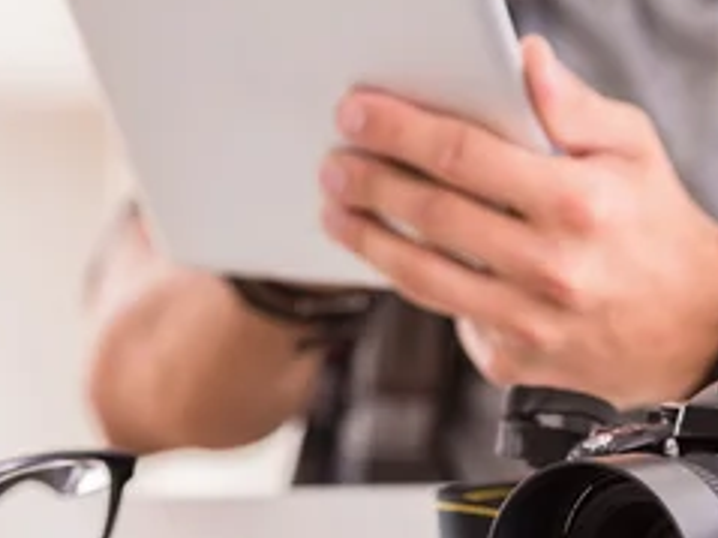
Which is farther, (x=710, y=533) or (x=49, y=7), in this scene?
(x=49, y=7)

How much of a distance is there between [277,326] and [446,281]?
37 cm

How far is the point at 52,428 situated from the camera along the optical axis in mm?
3184

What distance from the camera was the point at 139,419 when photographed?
1.60 metres

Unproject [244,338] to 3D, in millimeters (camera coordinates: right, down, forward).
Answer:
(-73, 44, 1521)

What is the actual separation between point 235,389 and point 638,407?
0.35m

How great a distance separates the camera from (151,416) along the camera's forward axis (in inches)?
62.7

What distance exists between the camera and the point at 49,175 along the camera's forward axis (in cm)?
315

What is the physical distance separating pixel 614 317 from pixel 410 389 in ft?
1.92

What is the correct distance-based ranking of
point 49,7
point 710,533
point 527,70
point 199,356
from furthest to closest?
point 49,7
point 199,356
point 527,70
point 710,533

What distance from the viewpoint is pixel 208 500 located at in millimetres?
1279

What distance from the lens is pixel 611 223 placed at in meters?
1.10

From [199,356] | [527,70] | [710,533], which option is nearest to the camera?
[710,533]

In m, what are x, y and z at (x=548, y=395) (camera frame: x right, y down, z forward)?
(0.08, 0.05, 1.01)

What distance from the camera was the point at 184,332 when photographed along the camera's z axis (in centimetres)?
154

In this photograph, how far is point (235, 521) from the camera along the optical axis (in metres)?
1.20

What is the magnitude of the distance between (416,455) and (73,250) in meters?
1.53

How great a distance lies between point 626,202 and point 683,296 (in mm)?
67

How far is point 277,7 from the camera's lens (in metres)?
1.11

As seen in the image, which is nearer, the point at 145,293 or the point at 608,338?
the point at 608,338

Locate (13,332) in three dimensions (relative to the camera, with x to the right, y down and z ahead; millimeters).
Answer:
(-455, 83, 3163)

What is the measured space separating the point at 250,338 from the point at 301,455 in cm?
29

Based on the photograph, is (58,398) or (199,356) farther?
(58,398)
